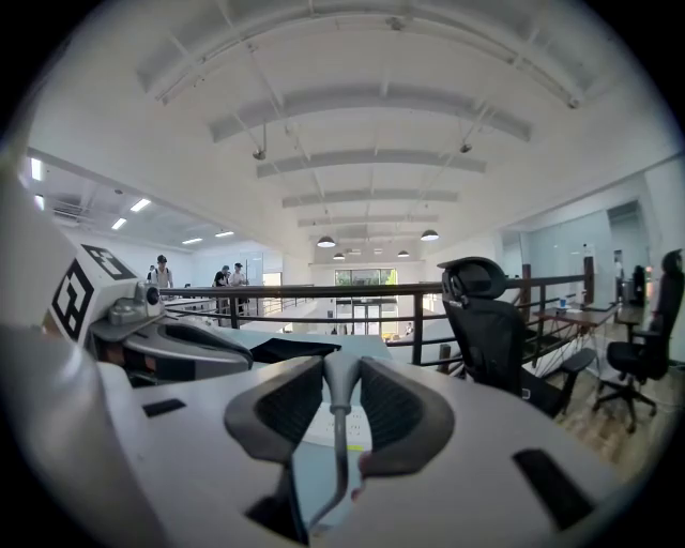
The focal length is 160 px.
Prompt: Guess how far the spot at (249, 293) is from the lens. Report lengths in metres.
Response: 1.12 meters.

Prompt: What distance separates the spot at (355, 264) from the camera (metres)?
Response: 5.94 meters.

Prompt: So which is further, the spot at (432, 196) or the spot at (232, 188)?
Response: The spot at (432, 196).

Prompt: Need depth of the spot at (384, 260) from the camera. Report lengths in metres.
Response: 6.00 meters.

